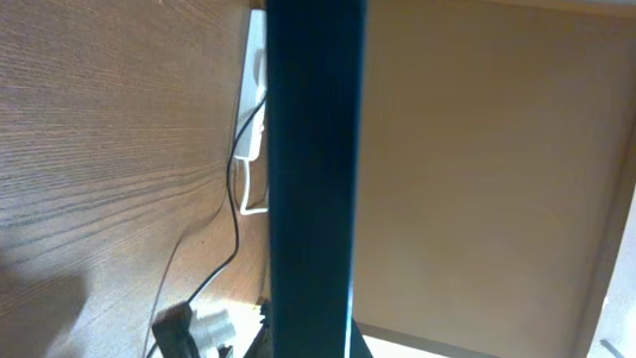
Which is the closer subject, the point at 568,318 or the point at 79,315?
the point at 79,315

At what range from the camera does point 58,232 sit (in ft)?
0.760

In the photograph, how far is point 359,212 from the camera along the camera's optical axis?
928 mm

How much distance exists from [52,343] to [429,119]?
812 millimetres

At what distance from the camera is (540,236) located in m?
0.863

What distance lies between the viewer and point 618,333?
7.478 ft

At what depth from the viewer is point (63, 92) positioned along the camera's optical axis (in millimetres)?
219

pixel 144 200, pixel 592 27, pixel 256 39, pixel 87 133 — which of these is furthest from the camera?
pixel 592 27

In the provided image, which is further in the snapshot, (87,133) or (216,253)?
(216,253)

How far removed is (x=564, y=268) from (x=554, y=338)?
0.170 m

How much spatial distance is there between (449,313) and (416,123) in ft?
1.510

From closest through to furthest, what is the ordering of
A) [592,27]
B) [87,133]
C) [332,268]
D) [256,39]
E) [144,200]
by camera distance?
[332,268], [87,133], [144,200], [256,39], [592,27]

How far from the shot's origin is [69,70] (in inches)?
8.69

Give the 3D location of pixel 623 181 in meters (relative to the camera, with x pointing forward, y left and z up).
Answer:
(0.828, -0.662, -0.005)

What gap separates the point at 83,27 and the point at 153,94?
0.294ft

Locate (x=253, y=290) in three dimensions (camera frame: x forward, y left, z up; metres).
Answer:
(0.868, 0.145, -0.253)

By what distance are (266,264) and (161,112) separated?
0.693 m

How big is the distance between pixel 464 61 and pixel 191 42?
690 millimetres

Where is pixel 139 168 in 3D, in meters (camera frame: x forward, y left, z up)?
(0.311, 0.144, 0.008)

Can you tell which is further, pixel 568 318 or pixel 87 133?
pixel 568 318

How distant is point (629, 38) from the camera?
0.816 metres

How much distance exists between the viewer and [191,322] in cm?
26.2

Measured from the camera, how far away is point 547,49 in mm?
844
